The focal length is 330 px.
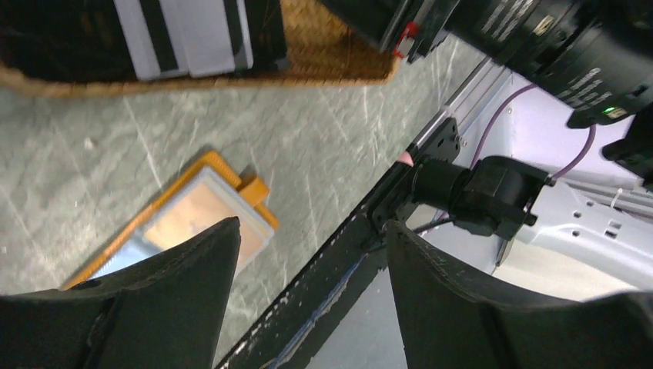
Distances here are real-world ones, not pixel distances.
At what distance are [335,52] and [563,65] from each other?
16.7 cm

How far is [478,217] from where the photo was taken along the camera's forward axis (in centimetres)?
35.6

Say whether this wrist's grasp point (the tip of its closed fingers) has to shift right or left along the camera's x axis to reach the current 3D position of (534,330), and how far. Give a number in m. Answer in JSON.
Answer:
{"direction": "right", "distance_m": 0.036}

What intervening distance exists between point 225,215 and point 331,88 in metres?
0.154

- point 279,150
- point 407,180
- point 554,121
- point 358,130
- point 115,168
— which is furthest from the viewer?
point 554,121

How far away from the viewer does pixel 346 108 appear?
0.337 metres

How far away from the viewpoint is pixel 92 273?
0.714ft

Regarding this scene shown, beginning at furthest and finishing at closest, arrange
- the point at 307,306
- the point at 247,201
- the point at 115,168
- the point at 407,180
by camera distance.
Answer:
1. the point at 407,180
2. the point at 307,306
3. the point at 247,201
4. the point at 115,168

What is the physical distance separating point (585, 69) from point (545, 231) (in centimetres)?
20.9

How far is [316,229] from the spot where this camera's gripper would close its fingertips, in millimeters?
211

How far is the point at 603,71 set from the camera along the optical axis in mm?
159

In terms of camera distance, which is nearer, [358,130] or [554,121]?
[358,130]

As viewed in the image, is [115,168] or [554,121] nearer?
[115,168]

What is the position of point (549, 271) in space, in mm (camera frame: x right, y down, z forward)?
(659, 251, 968)

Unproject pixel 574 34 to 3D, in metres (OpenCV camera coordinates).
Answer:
(0.119, -0.073, 0.157)

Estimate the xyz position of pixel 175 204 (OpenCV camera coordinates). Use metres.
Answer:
(-0.107, 0.013, 0.235)

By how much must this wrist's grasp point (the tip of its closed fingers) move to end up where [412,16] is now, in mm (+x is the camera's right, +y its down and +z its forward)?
(53, -109, 28)

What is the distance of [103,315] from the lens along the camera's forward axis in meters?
0.058

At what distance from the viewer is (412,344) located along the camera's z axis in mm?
104

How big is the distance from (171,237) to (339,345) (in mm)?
305

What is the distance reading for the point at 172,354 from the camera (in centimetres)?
8.4

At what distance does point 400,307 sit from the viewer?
0.119m

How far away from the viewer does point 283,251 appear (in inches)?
13.20

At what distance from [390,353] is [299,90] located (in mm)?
480

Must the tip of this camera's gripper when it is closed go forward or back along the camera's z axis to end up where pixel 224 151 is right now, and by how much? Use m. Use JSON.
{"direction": "forward", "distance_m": 0.112}

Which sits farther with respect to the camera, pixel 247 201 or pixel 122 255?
pixel 247 201

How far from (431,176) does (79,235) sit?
0.360m
